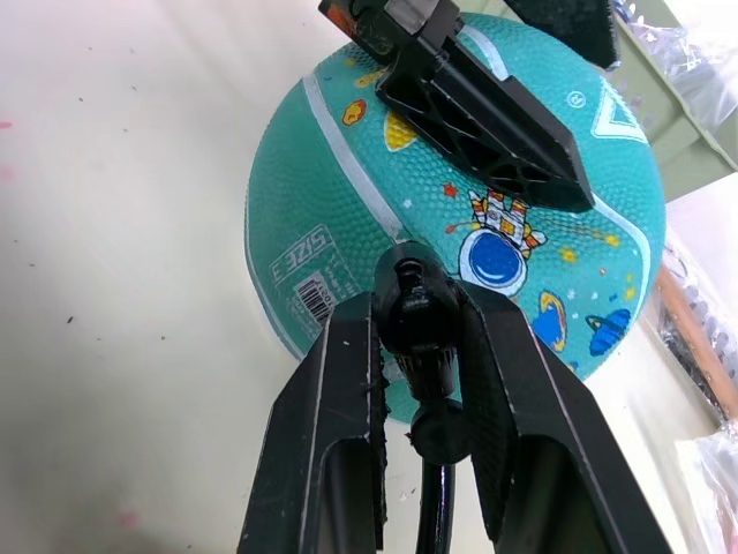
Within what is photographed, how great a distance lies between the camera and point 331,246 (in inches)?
5.40

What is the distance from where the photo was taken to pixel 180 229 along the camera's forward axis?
22.7 cm

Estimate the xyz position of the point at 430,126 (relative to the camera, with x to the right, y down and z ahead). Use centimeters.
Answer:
(1.9, -4.4, 13.4)

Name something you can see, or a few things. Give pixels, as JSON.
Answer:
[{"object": "needle", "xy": [418, 314]}]

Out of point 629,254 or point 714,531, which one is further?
point 714,531

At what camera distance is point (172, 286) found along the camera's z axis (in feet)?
0.706

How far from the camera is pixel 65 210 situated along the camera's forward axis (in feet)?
0.659

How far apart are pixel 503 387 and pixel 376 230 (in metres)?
0.076

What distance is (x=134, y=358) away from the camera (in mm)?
196

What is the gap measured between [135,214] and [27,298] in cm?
5.9

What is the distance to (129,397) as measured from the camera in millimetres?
190

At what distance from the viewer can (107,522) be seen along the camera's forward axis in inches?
6.77

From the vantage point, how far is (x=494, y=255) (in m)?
0.134

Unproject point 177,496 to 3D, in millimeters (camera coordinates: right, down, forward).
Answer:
(-79, 92, 187)

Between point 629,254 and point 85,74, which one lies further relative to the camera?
point 85,74

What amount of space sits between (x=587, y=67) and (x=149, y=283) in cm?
20.3

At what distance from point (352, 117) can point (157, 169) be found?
5.39 inches

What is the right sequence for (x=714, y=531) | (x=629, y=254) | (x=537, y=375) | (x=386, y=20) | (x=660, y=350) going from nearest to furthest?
1. (x=537, y=375)
2. (x=386, y=20)
3. (x=629, y=254)
4. (x=714, y=531)
5. (x=660, y=350)
